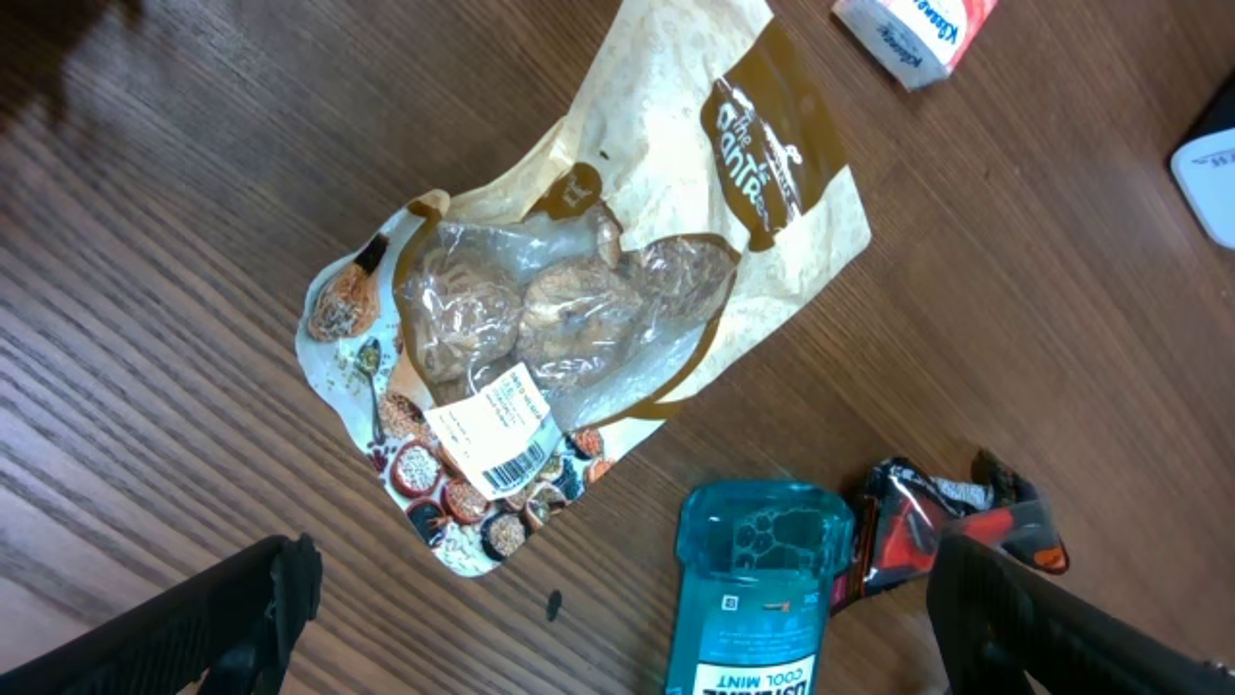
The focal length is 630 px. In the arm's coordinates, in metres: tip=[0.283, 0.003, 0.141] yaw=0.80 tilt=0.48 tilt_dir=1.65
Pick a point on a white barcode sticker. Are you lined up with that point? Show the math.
White barcode sticker: pixel (494, 427)
Going straight down, the gripper lands at: (497, 413)
Error right in the picture ~ -0.001 m
Error up in the picture ~ -0.005 m
Picture right, in the arm's axes = (cos(yaw), sin(yaw)) = (cos(0.80), sin(0.80)) = (0.697, 0.717)
Picture up, in the arm's axes = (-sin(yaw), cos(yaw)) = (-0.717, 0.697)
Move = error right * picture right + error up * picture up = -0.001 * (0.697, 0.717) + (-0.005) * (-0.717, 0.697) = (0.003, -0.004) m
Goal = tip + move = (0.283, 0.003) + (0.003, -0.004) = (0.286, -0.001) m
Length of the move = sqrt(0.003**2 + (-0.004)**2) = 0.005 m
Lined up (within 0.02 m)? 0.005 < 0.02, so yes
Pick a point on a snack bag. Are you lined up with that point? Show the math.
Snack bag: pixel (550, 298)
Going straight down, the gripper lands at: (497, 413)
Error right in the picture ~ 0.018 m
Error up in the picture ~ 0.039 m
Picture right, in the arm's axes = (cos(yaw), sin(yaw)) = (cos(0.80), sin(0.80)) = (0.697, 0.717)
Picture up, in the arm's axes = (-sin(yaw), cos(yaw)) = (-0.717, 0.697)
Move = error right * picture right + error up * picture up = 0.018 * (0.697, 0.717) + 0.039 * (-0.717, 0.697) = (-0.015, 0.040) m
Goal = tip + move = (0.283, 0.003) + (-0.015, 0.040) = (0.268, 0.043) m
Length of the move = sqrt((-0.015)**2 + 0.040**2) = 0.043 m
Lined up (within 0.02 m)? 0.043 >= 0.02, so no
